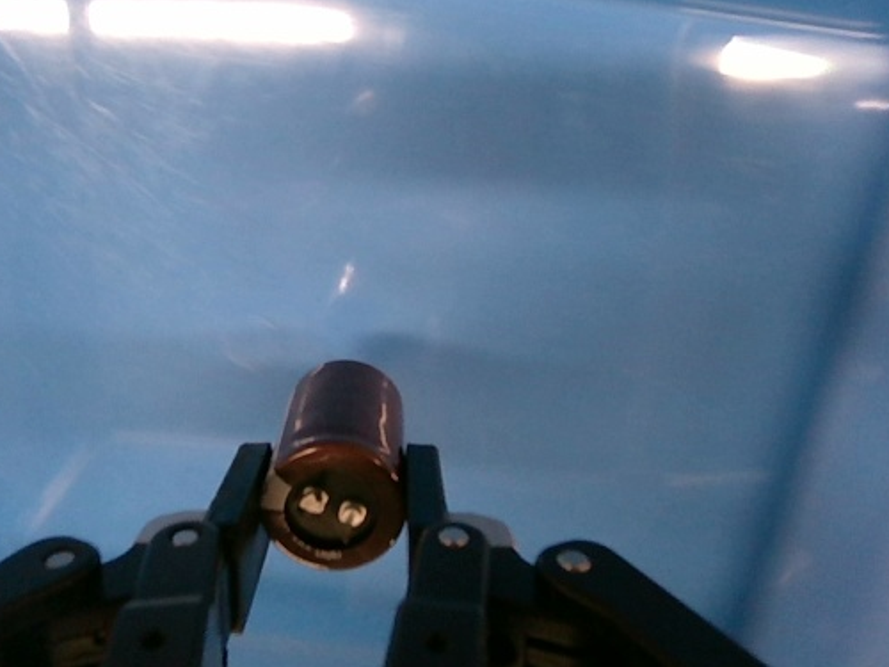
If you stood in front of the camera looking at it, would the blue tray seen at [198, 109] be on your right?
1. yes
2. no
1
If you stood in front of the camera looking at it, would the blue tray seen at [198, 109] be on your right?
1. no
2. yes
2
